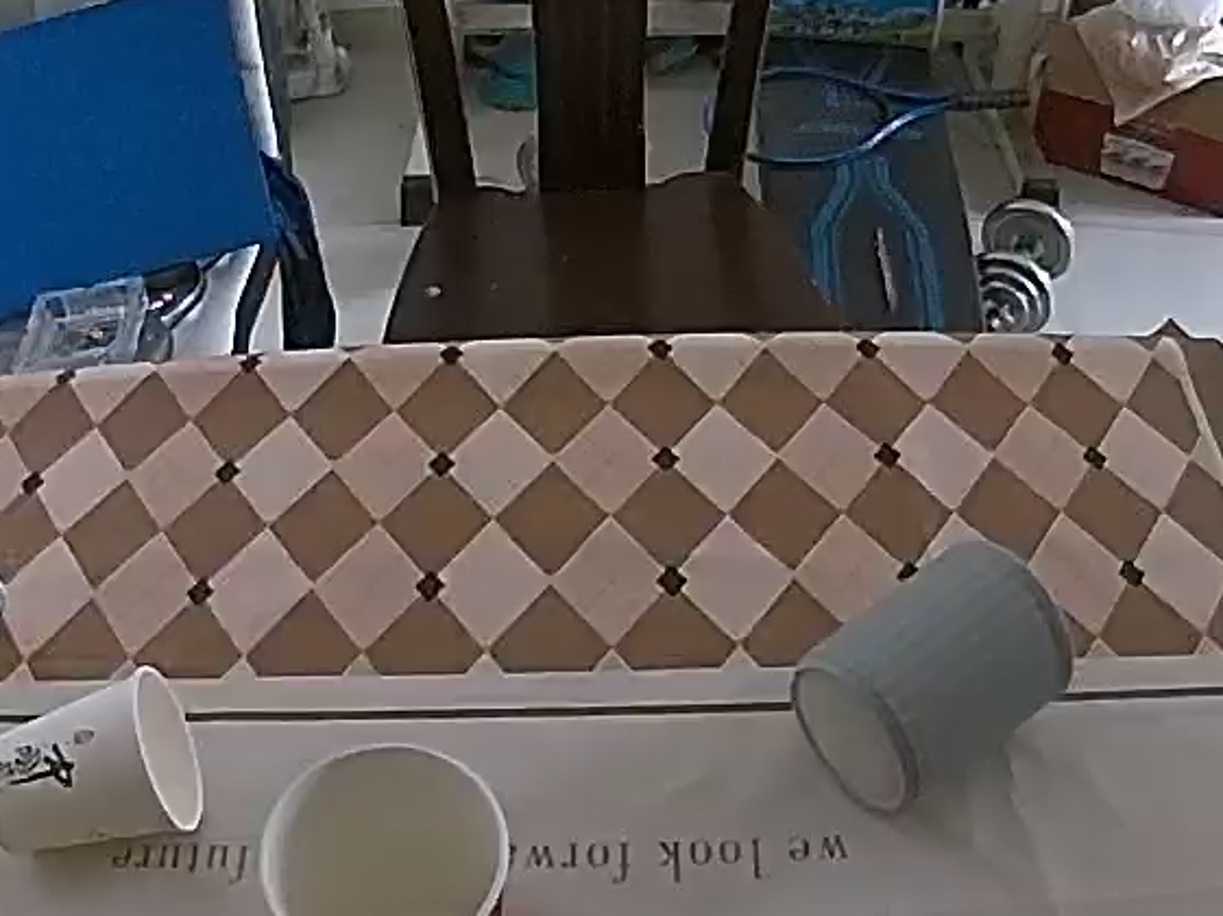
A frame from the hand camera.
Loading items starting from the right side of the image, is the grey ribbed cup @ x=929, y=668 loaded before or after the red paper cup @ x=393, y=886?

Before

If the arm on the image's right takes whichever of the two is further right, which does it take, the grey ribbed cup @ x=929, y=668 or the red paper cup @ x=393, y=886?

The grey ribbed cup

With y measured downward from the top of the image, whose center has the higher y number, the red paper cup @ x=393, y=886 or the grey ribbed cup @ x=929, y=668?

The red paper cup

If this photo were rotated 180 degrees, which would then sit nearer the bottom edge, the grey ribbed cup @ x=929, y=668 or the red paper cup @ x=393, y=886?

The grey ribbed cup

